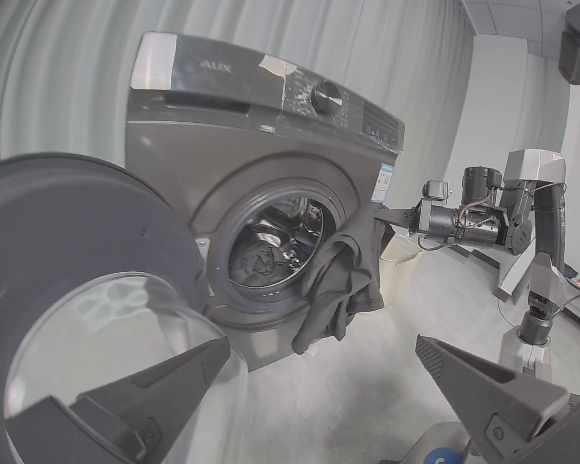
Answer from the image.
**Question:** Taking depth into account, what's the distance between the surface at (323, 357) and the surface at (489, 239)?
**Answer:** I get 714 mm.

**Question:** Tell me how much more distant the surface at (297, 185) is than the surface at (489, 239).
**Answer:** Approximately 170 mm.

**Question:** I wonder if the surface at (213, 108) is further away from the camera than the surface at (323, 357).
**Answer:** no

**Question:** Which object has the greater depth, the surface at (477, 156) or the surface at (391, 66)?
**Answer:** Farther: the surface at (477, 156)

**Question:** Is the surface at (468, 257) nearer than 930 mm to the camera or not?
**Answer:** no

